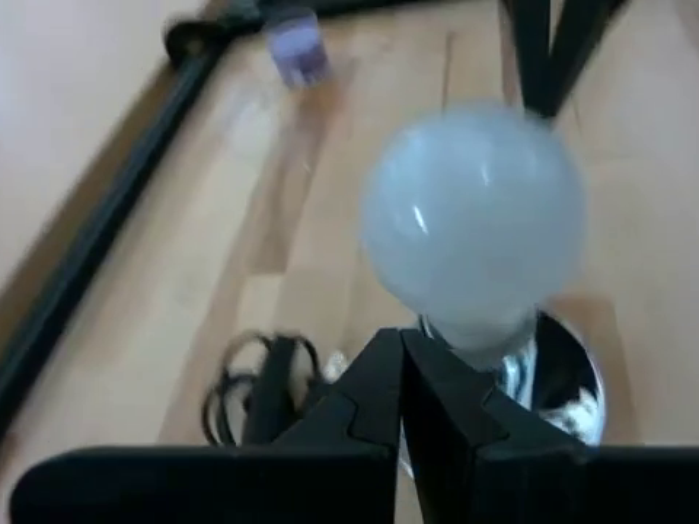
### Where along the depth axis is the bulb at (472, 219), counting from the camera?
4.6 inches.

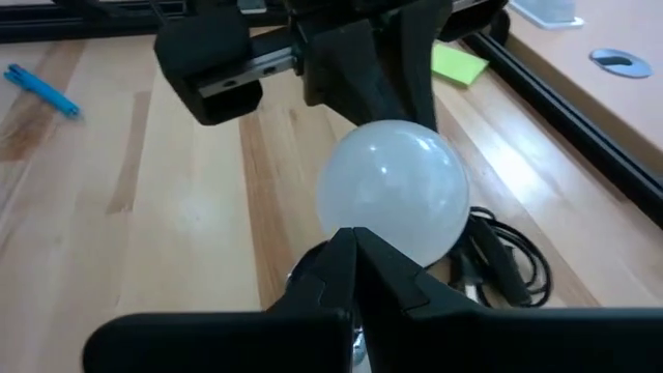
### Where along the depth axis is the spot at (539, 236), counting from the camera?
10.7 inches.

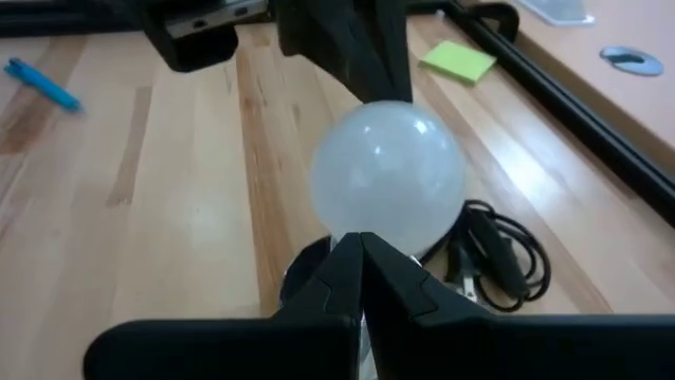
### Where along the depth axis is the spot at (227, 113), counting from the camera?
13.8 inches.

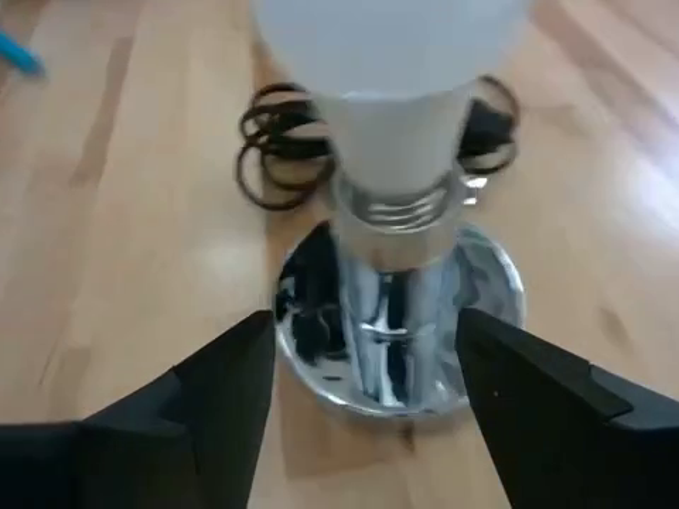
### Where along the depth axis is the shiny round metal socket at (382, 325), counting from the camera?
6.5 inches.

